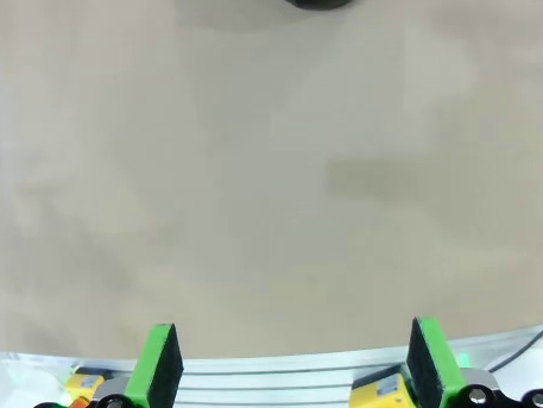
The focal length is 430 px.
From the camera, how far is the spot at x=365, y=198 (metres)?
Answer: It's about 0.326 metres away.
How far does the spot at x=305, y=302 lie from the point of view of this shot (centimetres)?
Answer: Estimated at 36.7 centimetres.
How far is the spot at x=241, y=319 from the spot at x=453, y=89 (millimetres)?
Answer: That's roughly 268 millimetres.
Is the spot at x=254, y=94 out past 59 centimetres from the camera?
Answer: no
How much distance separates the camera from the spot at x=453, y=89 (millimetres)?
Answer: It's about 285 millimetres away.
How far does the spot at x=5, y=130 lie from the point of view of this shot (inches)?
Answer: 15.7 inches from the camera.
